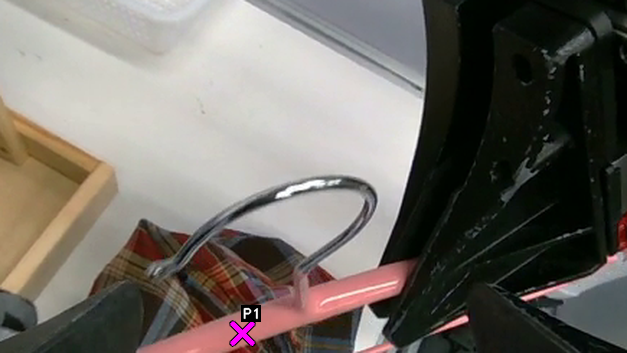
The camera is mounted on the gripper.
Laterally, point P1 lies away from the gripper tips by 2.3 centimetres to the left.
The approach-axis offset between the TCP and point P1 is 1.1 centimetres.
